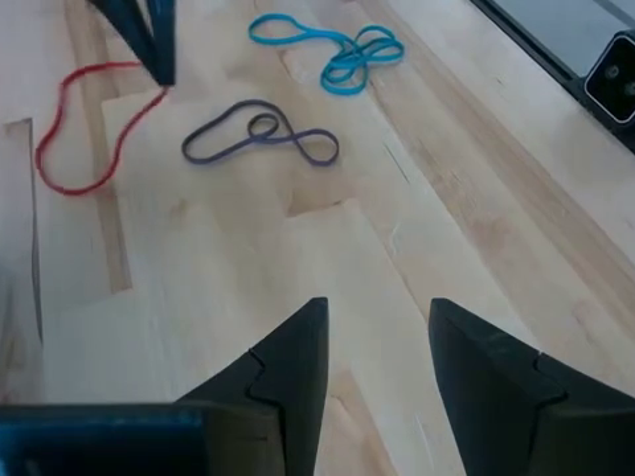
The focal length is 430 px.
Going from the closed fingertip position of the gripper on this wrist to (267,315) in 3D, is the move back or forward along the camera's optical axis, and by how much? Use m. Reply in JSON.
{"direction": "forward", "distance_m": 0.107}

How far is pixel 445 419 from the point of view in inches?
7.31

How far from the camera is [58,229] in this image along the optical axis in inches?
9.71

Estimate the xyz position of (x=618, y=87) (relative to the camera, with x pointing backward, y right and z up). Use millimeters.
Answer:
(-267, 197, 98)

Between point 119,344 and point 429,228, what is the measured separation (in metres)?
0.172

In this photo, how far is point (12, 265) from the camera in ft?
0.768

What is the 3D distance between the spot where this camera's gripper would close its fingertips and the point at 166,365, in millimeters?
134

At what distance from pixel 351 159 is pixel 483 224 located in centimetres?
9.1

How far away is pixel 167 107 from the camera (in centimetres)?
30.2

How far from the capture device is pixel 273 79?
318mm

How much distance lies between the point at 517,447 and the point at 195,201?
8.88 inches

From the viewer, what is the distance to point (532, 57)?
33.2cm

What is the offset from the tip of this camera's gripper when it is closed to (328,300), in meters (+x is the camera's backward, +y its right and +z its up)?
(-0.110, -0.011, -0.012)

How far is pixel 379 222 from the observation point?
0.245 m

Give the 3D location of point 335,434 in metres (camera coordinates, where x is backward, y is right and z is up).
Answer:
(-0.184, 0.008, -0.085)

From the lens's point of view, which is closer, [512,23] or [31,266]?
[31,266]

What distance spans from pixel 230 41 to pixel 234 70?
0.128ft

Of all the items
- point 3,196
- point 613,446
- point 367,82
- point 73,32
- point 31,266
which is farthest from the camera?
point 73,32

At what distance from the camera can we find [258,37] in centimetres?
34.6

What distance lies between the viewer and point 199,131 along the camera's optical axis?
11.39 inches

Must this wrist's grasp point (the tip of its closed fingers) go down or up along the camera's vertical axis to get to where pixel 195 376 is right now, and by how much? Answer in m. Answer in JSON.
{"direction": "down", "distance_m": 0.043}

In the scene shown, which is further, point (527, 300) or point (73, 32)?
point (73, 32)

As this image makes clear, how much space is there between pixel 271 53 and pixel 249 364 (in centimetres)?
31.4

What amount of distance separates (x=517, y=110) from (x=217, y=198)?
21.8 centimetres

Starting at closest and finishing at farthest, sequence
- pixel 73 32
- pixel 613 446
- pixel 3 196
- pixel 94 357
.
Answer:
pixel 613 446 < pixel 94 357 < pixel 3 196 < pixel 73 32

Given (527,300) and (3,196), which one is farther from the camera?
(3,196)

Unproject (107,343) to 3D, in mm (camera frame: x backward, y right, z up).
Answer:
(-209, -100, -50)
